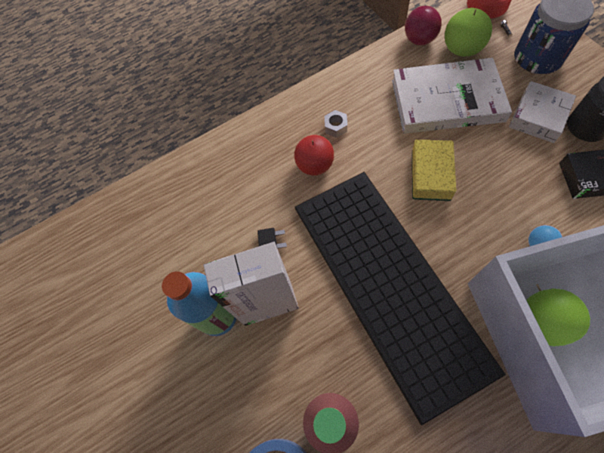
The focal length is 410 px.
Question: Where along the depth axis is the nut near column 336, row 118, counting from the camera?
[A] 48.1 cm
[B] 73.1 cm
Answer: [B] 73.1 cm

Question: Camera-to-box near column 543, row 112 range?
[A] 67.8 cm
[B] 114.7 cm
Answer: [A] 67.8 cm

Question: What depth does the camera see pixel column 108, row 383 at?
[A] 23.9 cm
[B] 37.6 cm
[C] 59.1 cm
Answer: [C] 59.1 cm

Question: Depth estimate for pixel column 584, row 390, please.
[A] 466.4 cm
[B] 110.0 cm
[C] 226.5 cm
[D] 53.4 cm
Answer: [D] 53.4 cm

